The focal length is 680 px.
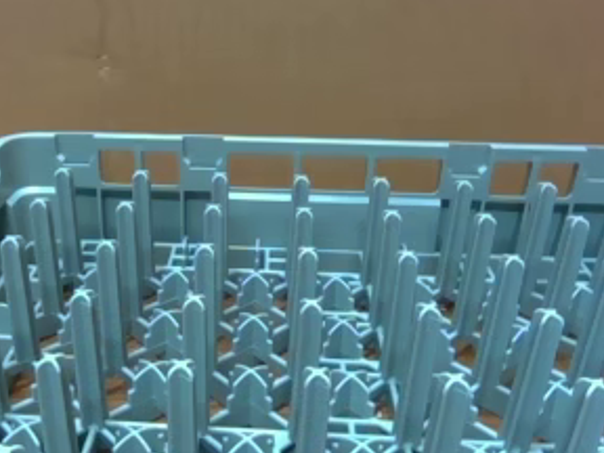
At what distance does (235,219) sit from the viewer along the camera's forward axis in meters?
0.504

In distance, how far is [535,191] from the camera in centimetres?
49.2

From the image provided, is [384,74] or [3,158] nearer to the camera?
[3,158]

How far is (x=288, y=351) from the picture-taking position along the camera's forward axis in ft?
1.329

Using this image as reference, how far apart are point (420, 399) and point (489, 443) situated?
44 mm

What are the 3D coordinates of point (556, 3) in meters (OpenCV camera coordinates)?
(0.190, -0.168, 0.559)

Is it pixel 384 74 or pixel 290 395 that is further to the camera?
pixel 384 74

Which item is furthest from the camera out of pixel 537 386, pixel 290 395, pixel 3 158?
pixel 3 158

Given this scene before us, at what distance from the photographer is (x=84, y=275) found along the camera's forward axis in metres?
0.465

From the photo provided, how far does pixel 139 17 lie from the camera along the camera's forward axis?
0.547m

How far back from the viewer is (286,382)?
37.4cm

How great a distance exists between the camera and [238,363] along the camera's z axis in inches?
15.68

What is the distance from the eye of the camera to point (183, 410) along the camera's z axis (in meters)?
0.271

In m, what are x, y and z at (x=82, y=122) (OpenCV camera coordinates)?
(-0.191, -0.090, 0.579)

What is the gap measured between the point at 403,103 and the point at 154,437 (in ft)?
1.202

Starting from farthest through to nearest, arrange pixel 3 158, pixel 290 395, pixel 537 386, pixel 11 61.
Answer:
1. pixel 11 61
2. pixel 3 158
3. pixel 290 395
4. pixel 537 386

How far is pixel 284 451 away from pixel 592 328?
7.17 inches

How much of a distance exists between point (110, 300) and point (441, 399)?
20.2 cm

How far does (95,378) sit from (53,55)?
0.344m

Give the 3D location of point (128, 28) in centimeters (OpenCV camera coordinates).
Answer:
(-14.2, -16.1, 55.1)

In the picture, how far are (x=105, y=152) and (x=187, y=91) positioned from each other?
94 mm

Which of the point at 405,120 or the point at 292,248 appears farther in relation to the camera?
the point at 405,120

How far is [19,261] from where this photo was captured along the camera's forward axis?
0.343 m
